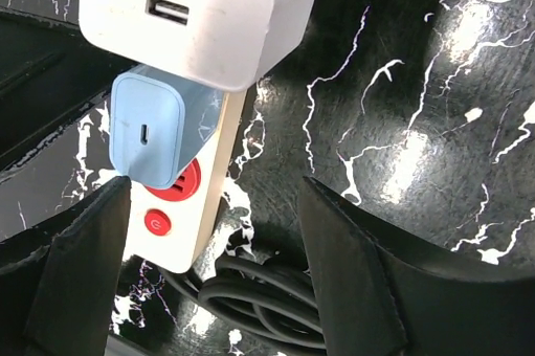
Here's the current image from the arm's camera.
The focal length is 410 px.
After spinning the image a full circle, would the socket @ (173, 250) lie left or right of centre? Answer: left
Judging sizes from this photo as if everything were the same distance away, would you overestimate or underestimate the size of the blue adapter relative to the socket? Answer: overestimate
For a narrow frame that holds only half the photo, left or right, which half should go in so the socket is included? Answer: left
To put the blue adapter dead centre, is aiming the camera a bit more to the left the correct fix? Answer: yes
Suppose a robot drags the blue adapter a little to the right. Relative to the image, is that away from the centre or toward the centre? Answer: toward the centre
